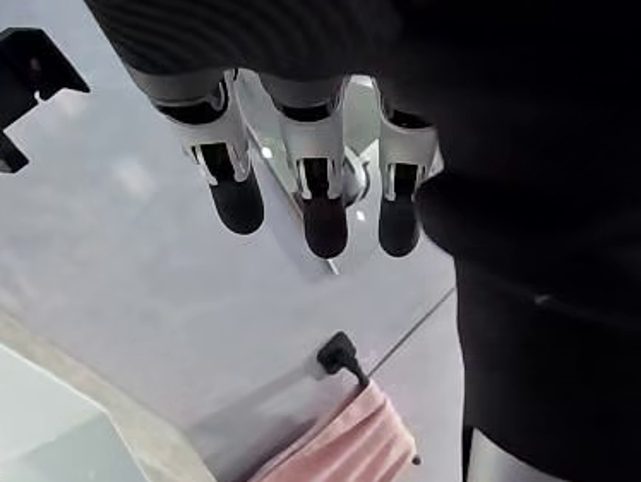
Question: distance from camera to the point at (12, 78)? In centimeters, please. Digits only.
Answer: 37.9

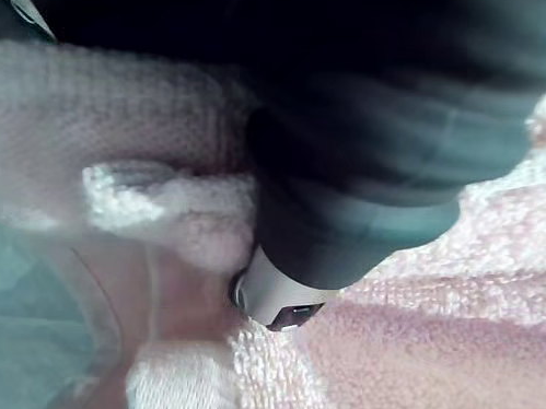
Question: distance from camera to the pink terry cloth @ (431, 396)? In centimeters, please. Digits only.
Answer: 8.4

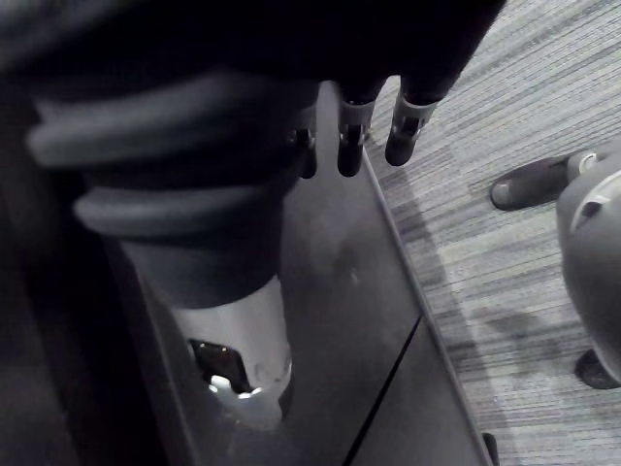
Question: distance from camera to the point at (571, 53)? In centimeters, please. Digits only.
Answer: 45.0

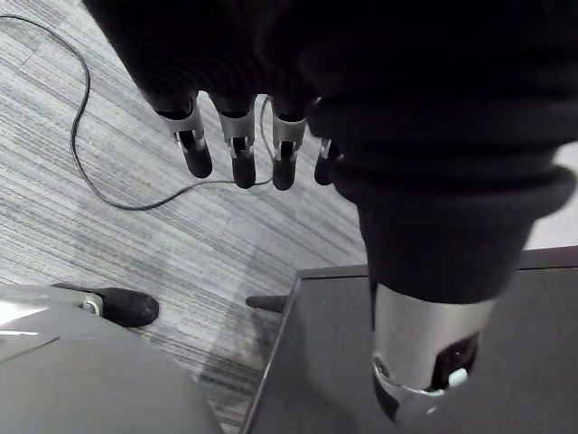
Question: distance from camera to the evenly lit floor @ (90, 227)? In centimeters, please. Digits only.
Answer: 50.0

